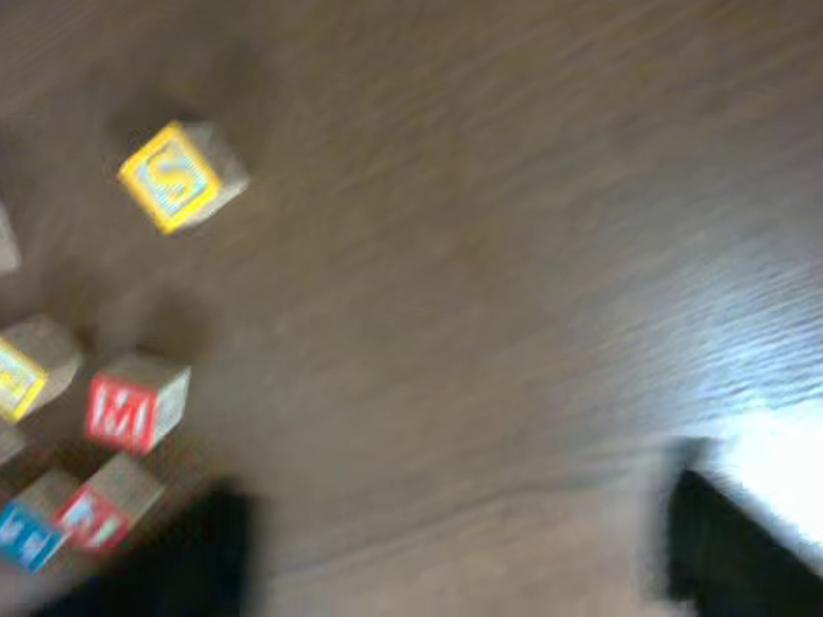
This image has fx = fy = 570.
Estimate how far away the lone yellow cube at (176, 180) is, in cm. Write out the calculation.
Actual span: about 4.3 cm
Edges: (143, 208), (224, 141)
Span in pixels = sqrt((224 - 143)^2 + (208 - 141)^2) = 105 px
Depth = focal length * actual span / span in pixels = 570 * 4.3 / 105 = 23.3 cm
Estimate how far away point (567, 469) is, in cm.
27.7
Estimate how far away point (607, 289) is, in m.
0.249
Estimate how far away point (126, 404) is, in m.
0.250
